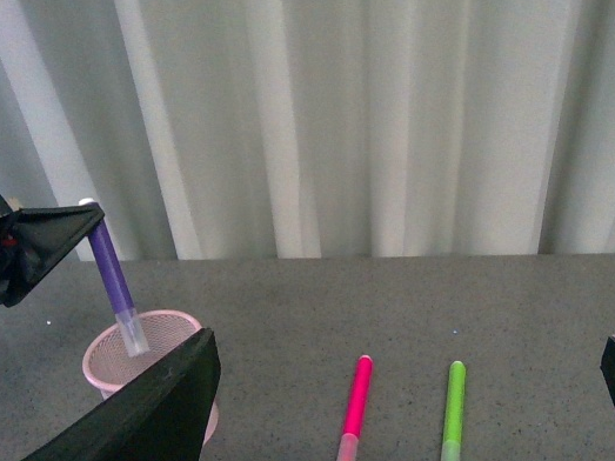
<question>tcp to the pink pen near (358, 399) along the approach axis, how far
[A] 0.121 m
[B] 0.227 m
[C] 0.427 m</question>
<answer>B</answer>
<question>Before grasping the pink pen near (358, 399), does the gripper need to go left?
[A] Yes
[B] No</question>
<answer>A</answer>
